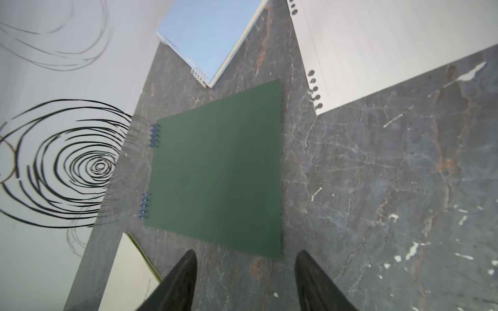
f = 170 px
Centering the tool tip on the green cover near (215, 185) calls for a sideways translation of 45 millimeters to the left.
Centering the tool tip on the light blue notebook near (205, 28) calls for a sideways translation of 75 millimeters to the left.
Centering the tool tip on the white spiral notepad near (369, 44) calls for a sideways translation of 114 millimeters to the right.
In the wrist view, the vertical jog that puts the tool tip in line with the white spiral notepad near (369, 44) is 102 millimeters up.
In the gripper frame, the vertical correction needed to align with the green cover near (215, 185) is 53 millimeters down.
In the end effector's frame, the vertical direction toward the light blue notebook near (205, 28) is up.
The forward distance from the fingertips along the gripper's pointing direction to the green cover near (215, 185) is 137 millimeters.
